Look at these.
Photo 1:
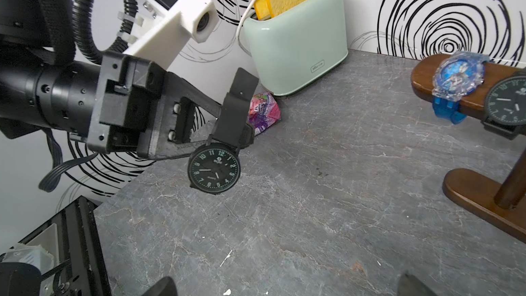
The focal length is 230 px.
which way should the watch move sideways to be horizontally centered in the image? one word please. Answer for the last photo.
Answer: Left.
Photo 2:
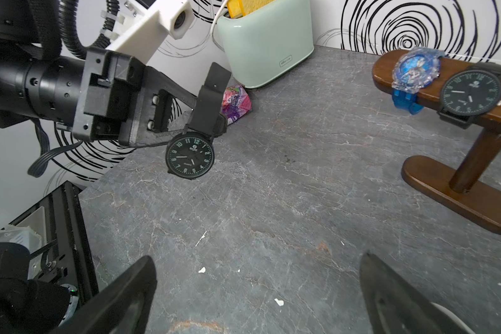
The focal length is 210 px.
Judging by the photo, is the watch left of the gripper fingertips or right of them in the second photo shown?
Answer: Right.
